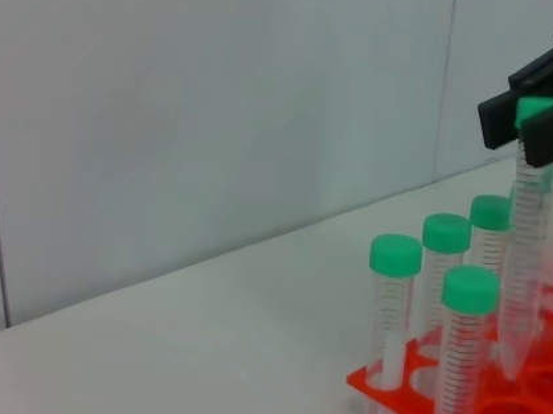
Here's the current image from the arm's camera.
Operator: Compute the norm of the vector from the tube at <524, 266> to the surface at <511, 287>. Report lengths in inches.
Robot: 0.5 inches or so.
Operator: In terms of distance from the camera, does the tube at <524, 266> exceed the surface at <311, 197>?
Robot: no
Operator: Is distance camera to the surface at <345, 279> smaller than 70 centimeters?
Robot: yes
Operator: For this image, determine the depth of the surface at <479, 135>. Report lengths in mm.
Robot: It's 746 millimeters away.
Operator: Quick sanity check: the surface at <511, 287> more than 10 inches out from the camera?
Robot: yes
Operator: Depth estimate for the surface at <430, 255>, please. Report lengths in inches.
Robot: I'd estimate 13.6 inches.
